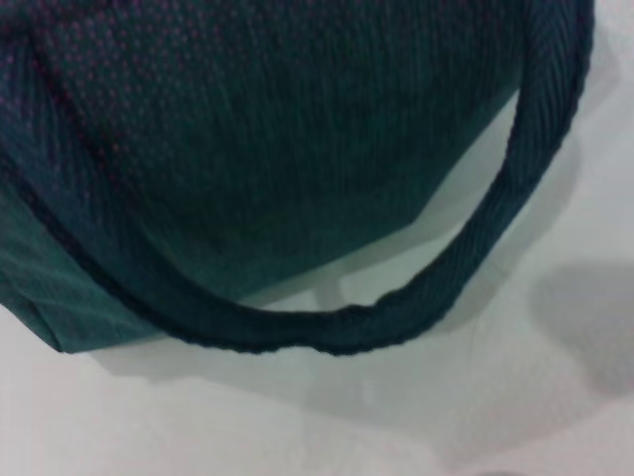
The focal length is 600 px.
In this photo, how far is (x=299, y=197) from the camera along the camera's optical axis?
156 mm

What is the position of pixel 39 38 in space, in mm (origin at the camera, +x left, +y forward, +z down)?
(53, 112, -37)

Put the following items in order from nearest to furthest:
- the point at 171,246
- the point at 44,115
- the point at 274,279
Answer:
the point at 44,115, the point at 171,246, the point at 274,279

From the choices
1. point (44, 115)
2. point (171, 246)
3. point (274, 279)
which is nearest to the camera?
point (44, 115)

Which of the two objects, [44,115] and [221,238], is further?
[221,238]

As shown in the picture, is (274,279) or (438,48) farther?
(274,279)

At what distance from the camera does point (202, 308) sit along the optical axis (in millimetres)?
143

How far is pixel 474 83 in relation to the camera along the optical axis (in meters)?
0.144

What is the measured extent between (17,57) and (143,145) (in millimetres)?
27

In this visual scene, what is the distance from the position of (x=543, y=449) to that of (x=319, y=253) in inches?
4.25

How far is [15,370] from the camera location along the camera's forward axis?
26.0 centimetres

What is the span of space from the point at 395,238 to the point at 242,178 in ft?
0.408

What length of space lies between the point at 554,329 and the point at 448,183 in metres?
0.075

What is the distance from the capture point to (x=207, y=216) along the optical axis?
0.487 feet

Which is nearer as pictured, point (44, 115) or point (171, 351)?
point (44, 115)

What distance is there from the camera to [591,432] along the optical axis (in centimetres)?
21.5

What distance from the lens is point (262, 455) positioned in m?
0.229

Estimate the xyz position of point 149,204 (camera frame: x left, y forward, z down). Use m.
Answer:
(0.039, 0.136, -0.008)

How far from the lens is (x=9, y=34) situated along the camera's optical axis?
110 millimetres

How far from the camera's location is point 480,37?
0.441ft

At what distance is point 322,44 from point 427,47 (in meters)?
0.024

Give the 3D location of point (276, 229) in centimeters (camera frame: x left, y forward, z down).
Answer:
(1.3, 16.6, -0.3)

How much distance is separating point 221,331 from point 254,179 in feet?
0.125
